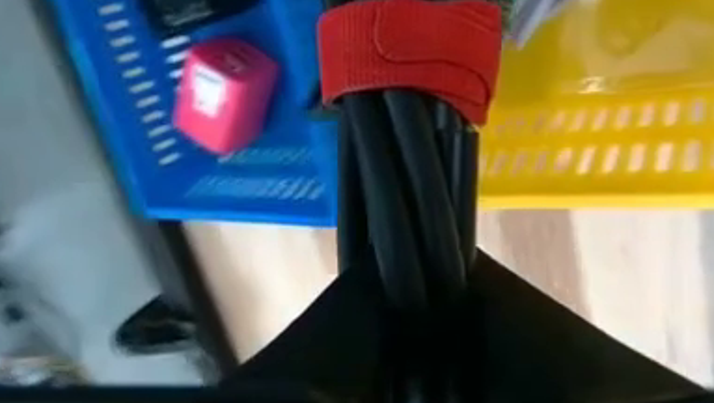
From the surface at <280, 142>, how far is the surface at <28, 107>?
(1) 0.931 meters (2) 4.471 meters (3) 2.040 meters
(3)
Identify the one closer to the camera: the yellow basket at <703, 107> or the surface at <301, 249>.
(1) the surface at <301, 249> (2) the yellow basket at <703, 107>
(2)
Identify whichever of the surface at <560, 368> and the surface at <649, 336> lies farther from the camera.
(1) the surface at <649, 336> (2) the surface at <560, 368>
(1)
The surface at <28, 107>: how much farther than the surface at <632, 99>?
(1) 1.077 meters (2) 3.017 meters (3) 1.803 meters
(3)
In three-dimensional space, how far apart are the surface at <649, 336> and the yellow basket at <703, 107>?
(1) 0.103 meters (2) 0.198 meters (3) 0.378 meters (4) 0.054 meters
(1)
How far is the surface at <280, 142> from where the picture was taken?
(1) 0.272 meters (2) 0.130 meters (3) 0.062 meters (4) 0.569 meters
(1)
